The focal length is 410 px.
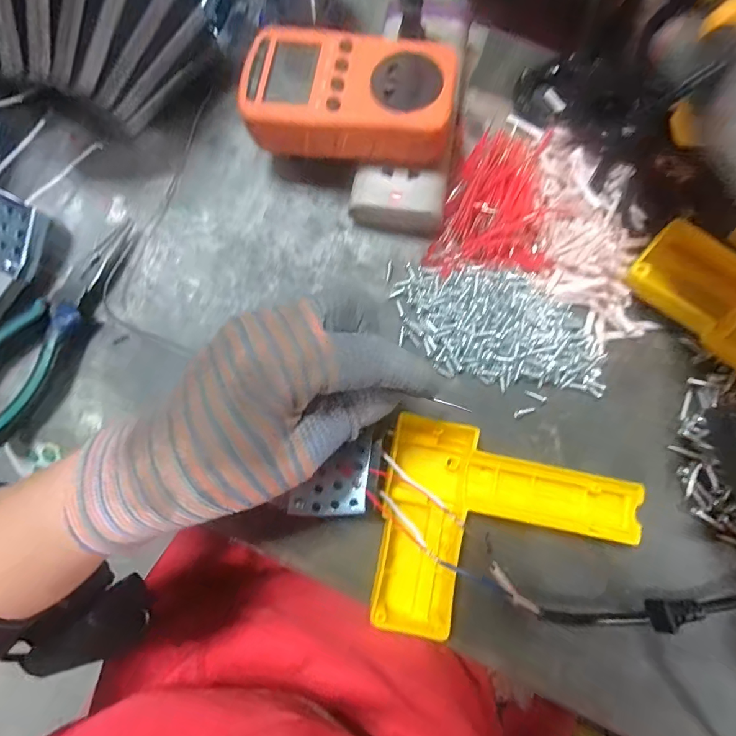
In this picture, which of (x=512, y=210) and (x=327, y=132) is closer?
(x=327, y=132)

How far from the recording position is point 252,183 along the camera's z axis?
11.83 inches

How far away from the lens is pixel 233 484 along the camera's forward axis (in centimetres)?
16.0

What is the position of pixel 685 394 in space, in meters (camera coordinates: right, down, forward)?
(0.211, 0.018, 0.274)

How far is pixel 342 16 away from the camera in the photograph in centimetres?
32.8

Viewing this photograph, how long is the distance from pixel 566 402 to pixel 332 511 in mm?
167

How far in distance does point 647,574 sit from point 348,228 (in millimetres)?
294

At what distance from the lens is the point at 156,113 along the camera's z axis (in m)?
0.299

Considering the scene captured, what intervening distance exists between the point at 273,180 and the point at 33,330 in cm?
18.7

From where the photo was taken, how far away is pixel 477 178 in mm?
282

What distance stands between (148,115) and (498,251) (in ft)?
0.873

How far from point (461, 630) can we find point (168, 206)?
1.116 ft

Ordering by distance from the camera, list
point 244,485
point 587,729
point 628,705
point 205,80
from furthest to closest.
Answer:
point 587,729
point 205,80
point 628,705
point 244,485

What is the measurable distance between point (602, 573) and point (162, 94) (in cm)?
43.1

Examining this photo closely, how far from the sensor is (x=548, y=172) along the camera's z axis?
0.292 meters

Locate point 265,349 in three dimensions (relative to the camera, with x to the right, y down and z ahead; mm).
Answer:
(-37, -7, 149)

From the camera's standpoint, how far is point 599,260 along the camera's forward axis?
27.5 cm

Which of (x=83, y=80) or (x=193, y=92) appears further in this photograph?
(x=193, y=92)

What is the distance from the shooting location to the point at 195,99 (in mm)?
310

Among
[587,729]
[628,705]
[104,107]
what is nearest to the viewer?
[628,705]

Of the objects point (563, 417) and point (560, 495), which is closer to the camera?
point (560, 495)

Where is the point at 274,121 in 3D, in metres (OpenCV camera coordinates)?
(-0.056, -0.148, 0.248)

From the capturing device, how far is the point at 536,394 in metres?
0.272
